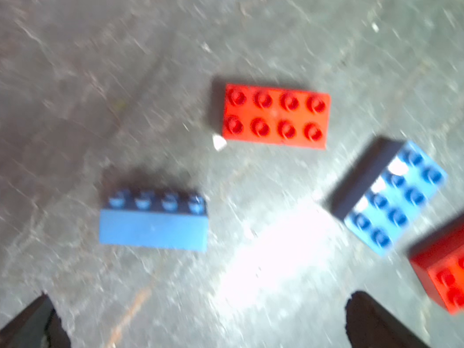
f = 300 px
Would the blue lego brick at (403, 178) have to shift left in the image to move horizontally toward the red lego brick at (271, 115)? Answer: yes
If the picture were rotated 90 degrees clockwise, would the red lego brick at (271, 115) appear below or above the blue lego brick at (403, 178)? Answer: above
